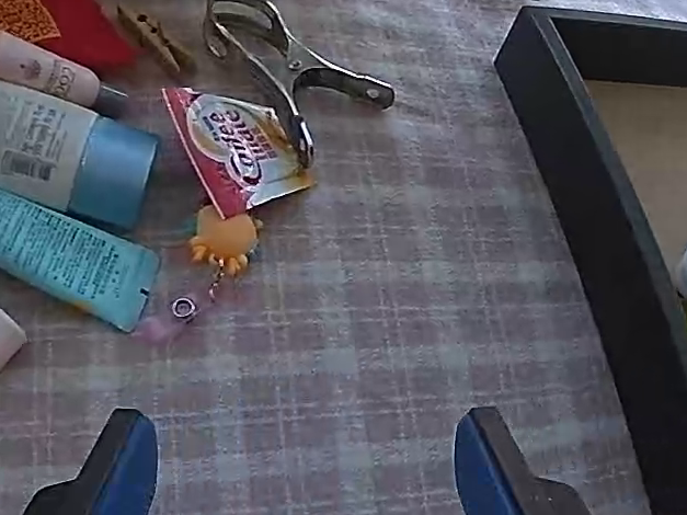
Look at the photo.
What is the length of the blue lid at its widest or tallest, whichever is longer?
Roughly 1.6 inches
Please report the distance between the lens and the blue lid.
Roughly 10.5 inches
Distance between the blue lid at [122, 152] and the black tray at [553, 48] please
Roughly 8.5 inches
